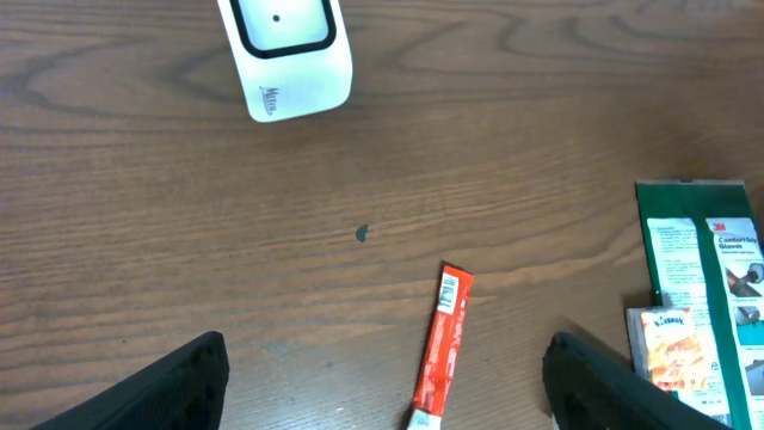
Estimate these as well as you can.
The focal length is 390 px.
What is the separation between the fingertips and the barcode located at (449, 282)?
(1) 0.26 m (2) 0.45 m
1
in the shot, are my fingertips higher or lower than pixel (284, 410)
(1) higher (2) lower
1
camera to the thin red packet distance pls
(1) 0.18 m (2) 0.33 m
2
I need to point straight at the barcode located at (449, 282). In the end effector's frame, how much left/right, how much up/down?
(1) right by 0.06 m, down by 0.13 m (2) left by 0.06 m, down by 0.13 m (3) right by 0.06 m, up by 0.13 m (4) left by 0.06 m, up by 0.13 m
1
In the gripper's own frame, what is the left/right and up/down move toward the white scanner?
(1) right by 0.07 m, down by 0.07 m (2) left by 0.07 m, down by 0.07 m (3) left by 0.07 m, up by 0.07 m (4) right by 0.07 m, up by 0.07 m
3
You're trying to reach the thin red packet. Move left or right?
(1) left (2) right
2
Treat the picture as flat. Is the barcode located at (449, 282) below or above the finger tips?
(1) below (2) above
2
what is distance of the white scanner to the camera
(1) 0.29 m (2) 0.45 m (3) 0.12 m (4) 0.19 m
1
